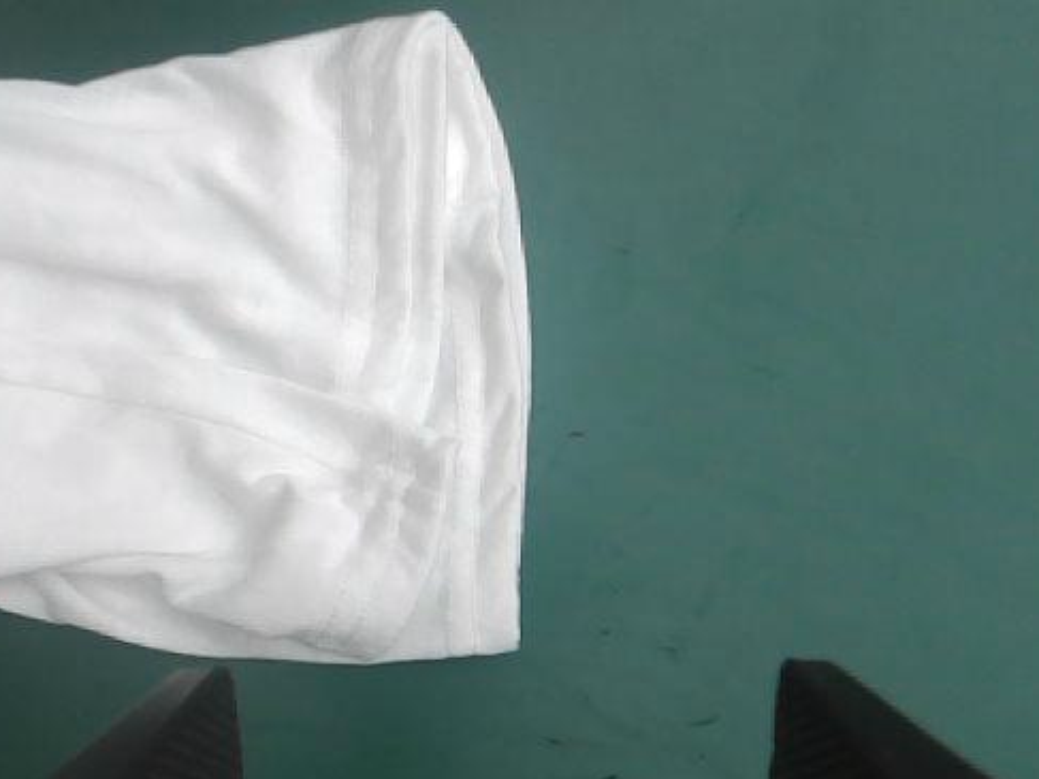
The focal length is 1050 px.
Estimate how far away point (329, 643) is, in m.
0.29
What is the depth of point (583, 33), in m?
0.31
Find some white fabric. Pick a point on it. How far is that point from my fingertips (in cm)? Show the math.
Where the fingertips would meet: at (495, 739), depth: about 12.2 cm
White fabric: at (167, 340), depth: about 29.2 cm
Forward = object depth - fingertip depth = 29.2 - 12.2 = 17.0 cm
Right of the fingertips: about -8.9 cm
Down from the fingertips: about -6.6 cm
Distance = sqrt(forward^2 + right^2 + down^2) = sqrt(17.0^2 + (-8.9)^2 + (-6.6)^2) = 20.3 cm
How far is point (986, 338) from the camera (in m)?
0.32
